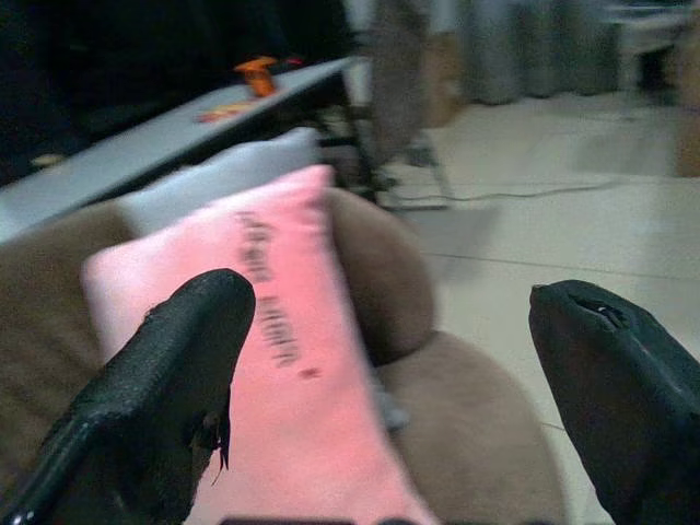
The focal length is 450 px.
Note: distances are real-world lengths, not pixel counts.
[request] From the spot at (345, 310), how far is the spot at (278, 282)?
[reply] 2.7 in or so.
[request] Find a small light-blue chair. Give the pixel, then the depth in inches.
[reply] I don't see any small light-blue chair in this image.
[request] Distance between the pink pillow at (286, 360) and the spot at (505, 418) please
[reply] About 12.2 in apart.
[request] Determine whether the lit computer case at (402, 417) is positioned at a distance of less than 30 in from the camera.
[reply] I can't find the lit computer case in this picture.
